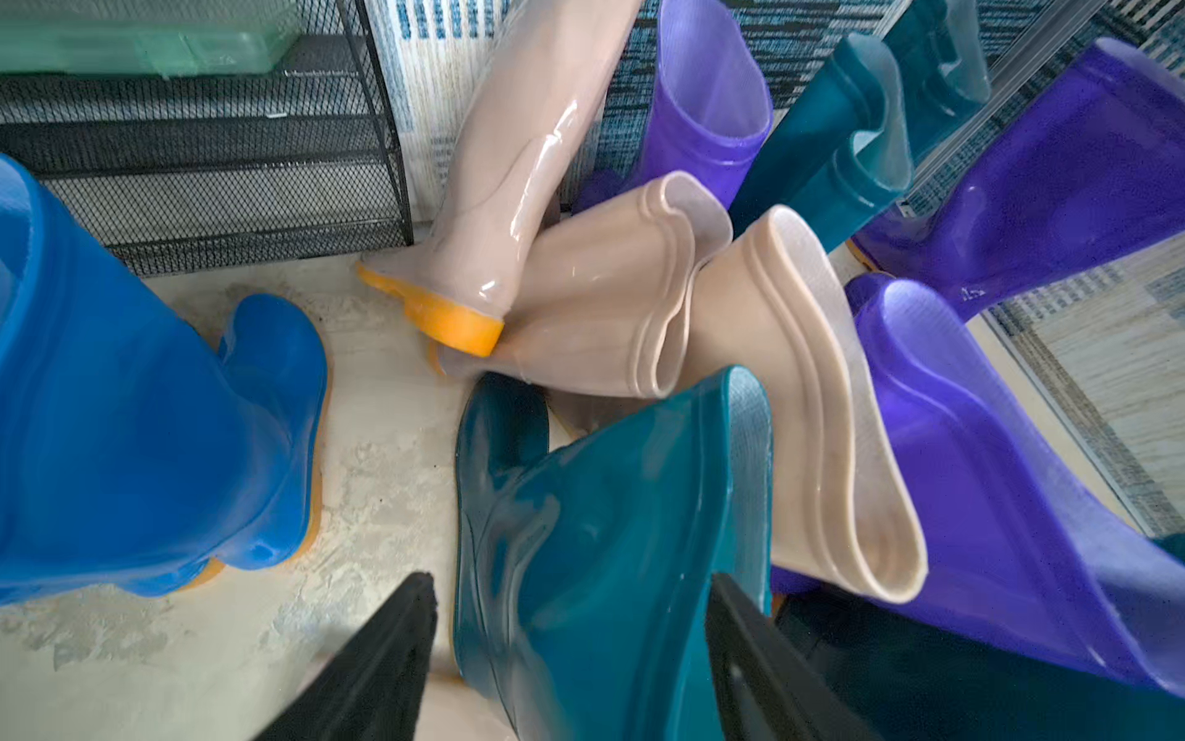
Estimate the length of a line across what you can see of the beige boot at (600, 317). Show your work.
Real size ≈ 15.6 cm
Edges: (541, 385), (711, 194)
Size in pixels = sqrt((711 - 541)^2 + (385 - 194)^2) = 256 px
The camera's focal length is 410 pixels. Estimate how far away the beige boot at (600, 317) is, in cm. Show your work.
Distance from the camera = focal length * real size / size in pixels = 410 * 15.6 / 256 = 25.0 cm
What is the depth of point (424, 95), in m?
0.416
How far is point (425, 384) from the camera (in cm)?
42.7
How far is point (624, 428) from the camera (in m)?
0.225
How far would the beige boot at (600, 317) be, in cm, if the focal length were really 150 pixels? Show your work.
Distance from the camera = focal length * real size / size in pixels = 150 * 15.6 / 256 = 9.1 cm
